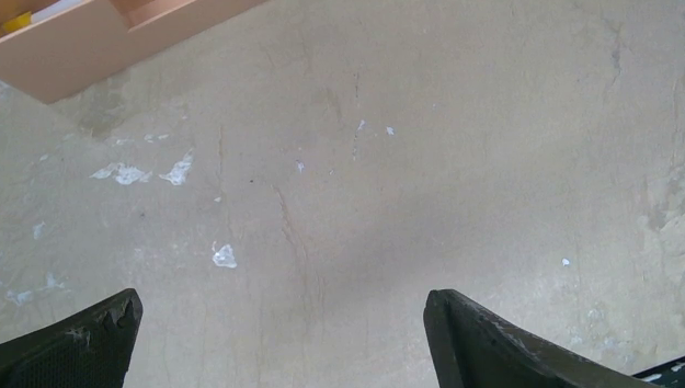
Give me the range from the camera to the surface at (x=113, y=196).
Answer:
0.329 m.
Distance of the counter at pixel (x=459, y=116) from the lens?
Answer:
0.362 m.
For this photo, is the surface at (x=305, y=285) or the surface at (x=47, y=31) closer to the camera?
Answer:
The surface at (x=47, y=31).
